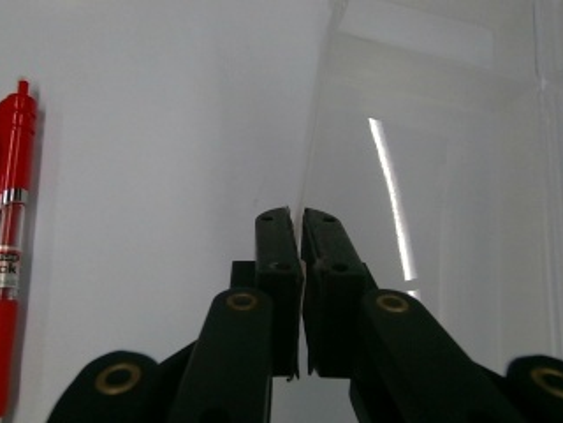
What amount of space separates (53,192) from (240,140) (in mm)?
85

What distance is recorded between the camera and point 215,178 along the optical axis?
0.566ft

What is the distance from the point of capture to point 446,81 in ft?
0.695

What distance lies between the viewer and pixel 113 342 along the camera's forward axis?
0.142m

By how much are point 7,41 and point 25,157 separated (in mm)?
68

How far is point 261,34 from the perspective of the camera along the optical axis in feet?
0.672

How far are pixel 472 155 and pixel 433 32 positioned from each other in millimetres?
77

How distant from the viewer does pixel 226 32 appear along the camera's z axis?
0.200m

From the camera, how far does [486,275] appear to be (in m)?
0.182

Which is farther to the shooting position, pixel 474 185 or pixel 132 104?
pixel 474 185

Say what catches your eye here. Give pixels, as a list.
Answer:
- transparent wall (446, 177)

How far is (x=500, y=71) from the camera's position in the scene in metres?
0.218

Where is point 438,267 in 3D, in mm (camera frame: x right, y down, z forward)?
(72, 25, 180)

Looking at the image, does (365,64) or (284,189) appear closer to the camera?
(284,189)

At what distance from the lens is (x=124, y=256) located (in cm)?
15.3

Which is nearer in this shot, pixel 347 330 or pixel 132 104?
pixel 347 330

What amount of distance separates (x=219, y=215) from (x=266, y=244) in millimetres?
88

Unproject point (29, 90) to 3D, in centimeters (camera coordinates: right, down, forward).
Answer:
(-11.5, -5.5, 16.6)
